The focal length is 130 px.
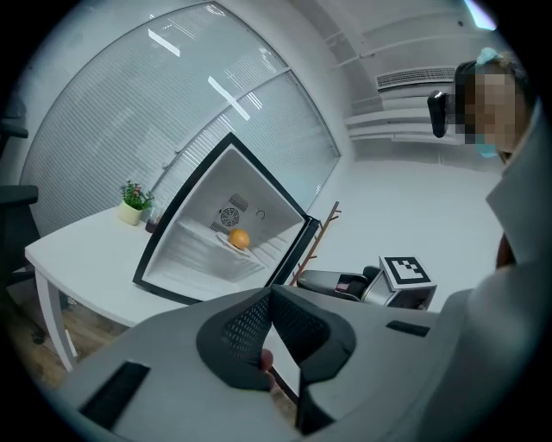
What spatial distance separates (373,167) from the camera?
1319 millimetres

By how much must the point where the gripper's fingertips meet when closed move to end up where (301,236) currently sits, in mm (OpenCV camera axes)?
(88, 9, 375)

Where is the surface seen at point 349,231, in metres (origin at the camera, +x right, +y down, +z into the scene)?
(0.696, 0.107, 1.131)

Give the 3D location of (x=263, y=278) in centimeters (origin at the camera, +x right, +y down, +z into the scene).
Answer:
(-4.7, 21.9, 46.5)

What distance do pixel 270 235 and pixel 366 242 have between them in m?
0.916

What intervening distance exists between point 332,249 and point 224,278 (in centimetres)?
97.3

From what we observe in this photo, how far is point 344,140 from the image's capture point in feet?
4.431

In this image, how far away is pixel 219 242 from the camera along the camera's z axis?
38.8 centimetres

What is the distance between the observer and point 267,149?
34.85 inches

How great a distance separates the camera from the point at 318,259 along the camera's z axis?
1179 millimetres

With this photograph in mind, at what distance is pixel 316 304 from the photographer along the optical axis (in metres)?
0.071

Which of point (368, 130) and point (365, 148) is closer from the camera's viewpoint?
point (368, 130)

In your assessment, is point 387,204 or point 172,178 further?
point 387,204

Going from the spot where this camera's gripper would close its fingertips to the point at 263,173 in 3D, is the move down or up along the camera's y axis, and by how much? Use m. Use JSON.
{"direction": "up", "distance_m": 0.185}

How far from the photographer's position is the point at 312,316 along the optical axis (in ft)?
0.201

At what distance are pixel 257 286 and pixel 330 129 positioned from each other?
157.5cm

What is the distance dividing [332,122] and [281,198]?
1.401m

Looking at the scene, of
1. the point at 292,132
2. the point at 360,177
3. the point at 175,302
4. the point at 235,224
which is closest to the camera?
the point at 175,302

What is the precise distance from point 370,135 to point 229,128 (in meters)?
1.597

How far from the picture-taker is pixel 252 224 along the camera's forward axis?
60.3 cm

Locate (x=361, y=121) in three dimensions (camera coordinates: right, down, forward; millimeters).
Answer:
(1003, -1163, 1136)

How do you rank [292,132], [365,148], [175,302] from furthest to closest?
[365,148] > [292,132] > [175,302]

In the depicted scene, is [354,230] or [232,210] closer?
[232,210]

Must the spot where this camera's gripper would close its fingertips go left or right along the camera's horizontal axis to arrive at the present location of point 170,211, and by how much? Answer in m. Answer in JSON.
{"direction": "left", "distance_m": 0.244}

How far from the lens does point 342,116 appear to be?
1.245 m

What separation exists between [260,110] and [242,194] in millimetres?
721

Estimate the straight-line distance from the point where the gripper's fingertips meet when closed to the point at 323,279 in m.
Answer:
0.084
